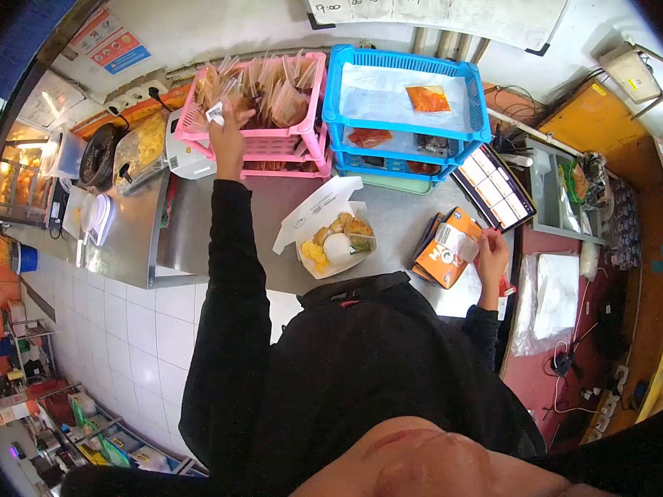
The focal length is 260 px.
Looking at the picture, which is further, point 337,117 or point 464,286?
point 464,286

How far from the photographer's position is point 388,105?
0.438 metres

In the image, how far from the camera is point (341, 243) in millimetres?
666

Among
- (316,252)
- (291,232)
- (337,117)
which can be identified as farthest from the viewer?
(316,252)

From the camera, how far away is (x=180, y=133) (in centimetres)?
42.0

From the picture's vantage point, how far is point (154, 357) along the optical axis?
1.582m

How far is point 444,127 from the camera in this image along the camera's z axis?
417 mm

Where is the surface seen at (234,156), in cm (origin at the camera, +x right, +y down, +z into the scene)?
(-16.0, -15.4, 38.3)

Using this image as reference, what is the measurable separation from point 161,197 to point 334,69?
681mm

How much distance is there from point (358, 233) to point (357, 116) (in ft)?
1.005

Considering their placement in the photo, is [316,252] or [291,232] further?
[316,252]

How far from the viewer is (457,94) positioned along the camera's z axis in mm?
415

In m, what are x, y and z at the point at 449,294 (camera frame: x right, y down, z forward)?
(0.344, 0.134, 0.680)

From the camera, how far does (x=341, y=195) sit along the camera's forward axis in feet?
2.127

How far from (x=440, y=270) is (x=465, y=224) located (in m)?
0.132

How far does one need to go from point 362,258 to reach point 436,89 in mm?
472

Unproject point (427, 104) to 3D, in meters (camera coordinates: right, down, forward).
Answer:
(0.189, -0.284, 0.420)

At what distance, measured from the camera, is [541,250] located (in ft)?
2.089

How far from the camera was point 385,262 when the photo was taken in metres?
0.701

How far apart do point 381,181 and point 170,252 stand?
0.738 meters

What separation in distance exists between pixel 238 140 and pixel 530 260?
2.601 feet

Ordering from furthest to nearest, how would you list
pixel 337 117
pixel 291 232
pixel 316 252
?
pixel 316 252 → pixel 291 232 → pixel 337 117
